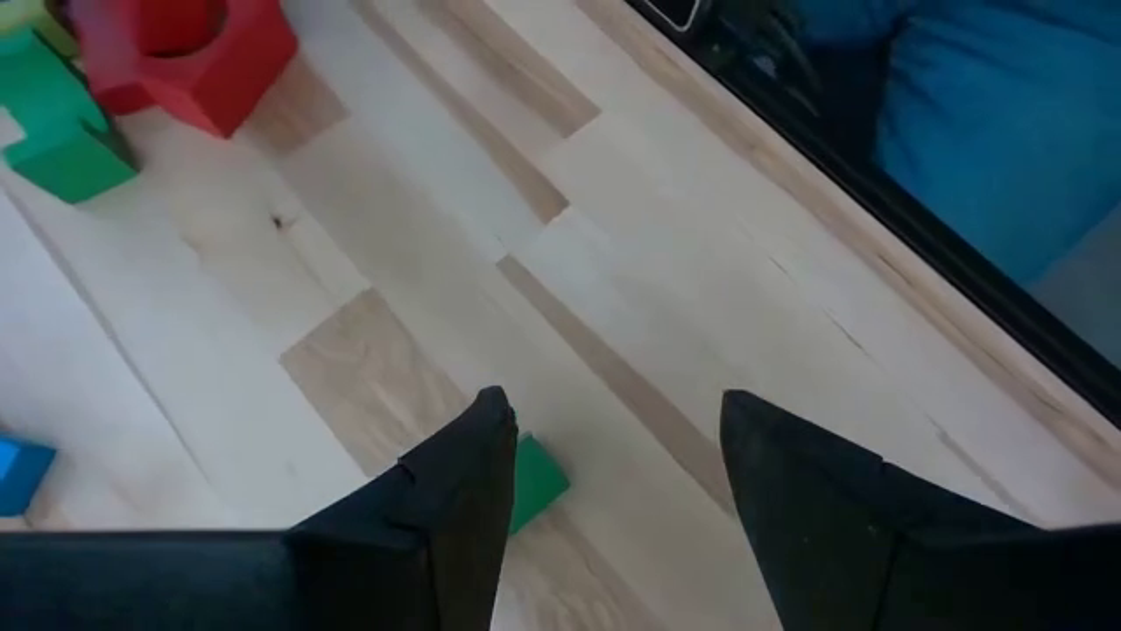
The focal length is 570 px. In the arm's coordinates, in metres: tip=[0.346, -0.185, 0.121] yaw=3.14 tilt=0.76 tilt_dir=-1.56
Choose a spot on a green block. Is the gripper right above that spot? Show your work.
Green block: pixel (538, 475)
Spot straight below the gripper: (599, 490)
Error right in the image ≈ -0.021 m
Error up in the image ≈ 0.003 m
Image right, in the arm's axes = (cos(yaw), sin(yaw)) = (cos(3.14), sin(3.14)) = (-1.000, 0.002)
Image up, in the arm's axes = (-sin(yaw), cos(yaw)) = (-0.002, -1.000)
Move = error right · image right + error up · image up = -0.021 · (-1.000, 0.002) + 0.003 · (-0.002, -1.000) = (0.021, -0.003) m
Target = tip + move = (0.346, -0.185) + (0.021, -0.003) = (0.367, -0.188) m
Length of the move = √(0.021² + (-0.003)²) = 0.021 m
Lined up (within 0.02 m)? 0.021 ≥ 0.02, so no
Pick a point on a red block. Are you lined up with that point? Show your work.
Red block: pixel (207, 85)
Spot straight below the gripper: (599, 490)
Error right in the image ≈ -0.158 m
Error up in the image ≈ 0.155 m
Image right, in the arm's axes = (cos(yaw), sin(yaw)) = (cos(3.14), sin(3.14)) = (-1.000, 0.002)
Image up, in the arm's axes = (-sin(yaw), cos(yaw)) = (-0.002, -1.000)
Move = error right · image right + error up · image up = -0.158 · (-1.000, 0.002) + 0.155 · (-0.002, -1.000) = (0.158, -0.155) m
Target = tip + move = (0.346, -0.185) + (0.158, -0.155) = (0.504, -0.340) m
Length of the move = √(0.158² + (-0.155)²) = 0.221 m
Lined up (within 0.02 m)? 0.221 ≥ 0.02, so no
